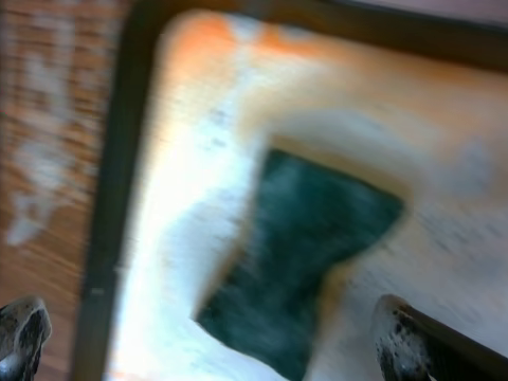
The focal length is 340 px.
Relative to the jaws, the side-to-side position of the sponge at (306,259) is 4.0 cm to the right.
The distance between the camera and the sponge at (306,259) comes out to 13.9 cm.
